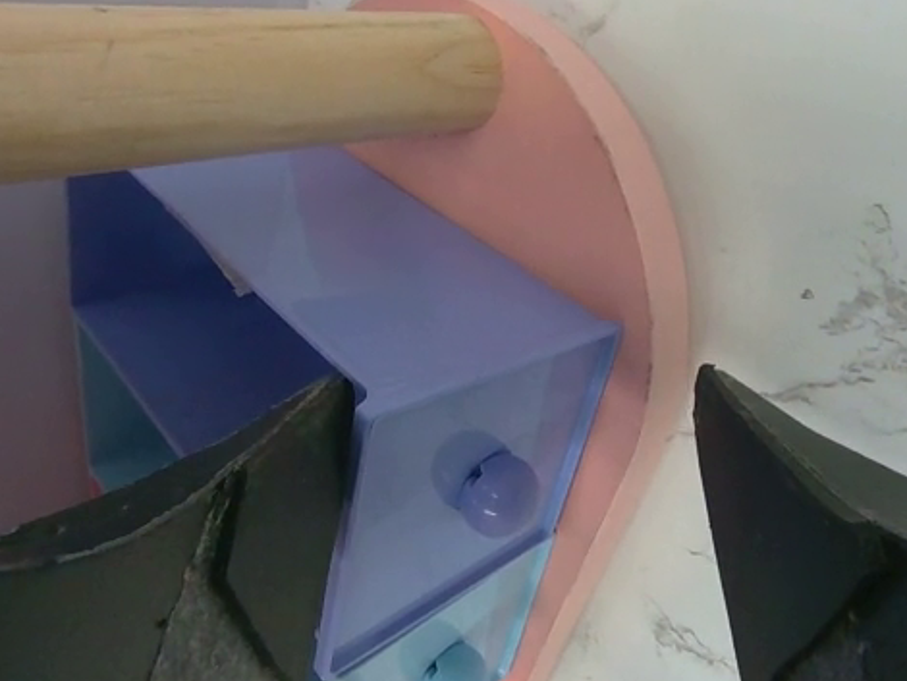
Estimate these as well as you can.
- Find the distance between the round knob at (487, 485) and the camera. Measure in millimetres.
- Around 167 mm.
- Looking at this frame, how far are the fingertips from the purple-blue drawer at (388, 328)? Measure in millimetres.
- Estimated at 32 mm.
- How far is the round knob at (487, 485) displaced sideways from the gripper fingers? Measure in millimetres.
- About 8 mm left, I think.
